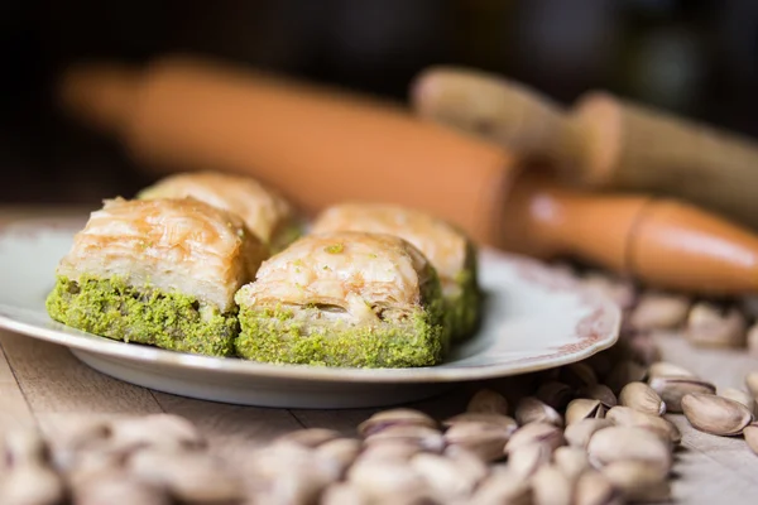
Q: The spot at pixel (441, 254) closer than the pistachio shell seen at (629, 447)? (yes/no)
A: no
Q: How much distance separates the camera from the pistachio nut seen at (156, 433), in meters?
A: About 0.298 m from the camera.
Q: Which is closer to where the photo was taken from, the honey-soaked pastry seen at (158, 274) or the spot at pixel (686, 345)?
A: The honey-soaked pastry seen at (158, 274) sits closer.
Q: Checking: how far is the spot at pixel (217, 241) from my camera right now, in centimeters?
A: About 33.6 cm from the camera.
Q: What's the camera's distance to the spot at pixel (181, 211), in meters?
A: The spot at pixel (181, 211) sits about 0.342 m away.
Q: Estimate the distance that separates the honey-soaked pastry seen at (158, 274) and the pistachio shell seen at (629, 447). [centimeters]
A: They're about 10.8 cm apart.
